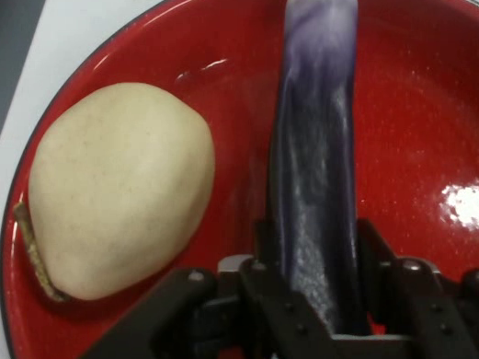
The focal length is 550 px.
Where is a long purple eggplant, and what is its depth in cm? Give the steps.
Pixel: (316, 158)
Opposite edges: (273, 136), (353, 133)
Apparent size = √((353 - 273)² + (136 - 133)²) = 80 px
Actual size ≈ 2.5 cm
Distance from the camera = focal length · actual size / apparent size = 550 · 2.5 / 80 = 17.2 cm
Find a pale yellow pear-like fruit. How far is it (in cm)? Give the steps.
Pixel: (119, 190)
Opposite edges: (22, 234), (212, 139)
Apparent size = √((212 - 22)² + (234 - 139)²) = 212 px
Actual size ≈ 8.4 cm
Distance from the camera = focal length · actual size / apparent size = 550 · 8.4 / 212 = 21.8 cm
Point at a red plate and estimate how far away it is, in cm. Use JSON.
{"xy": [422, 93], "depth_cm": 25.9}
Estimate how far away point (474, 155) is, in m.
0.246
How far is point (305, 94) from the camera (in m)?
0.178
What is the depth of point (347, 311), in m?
0.156
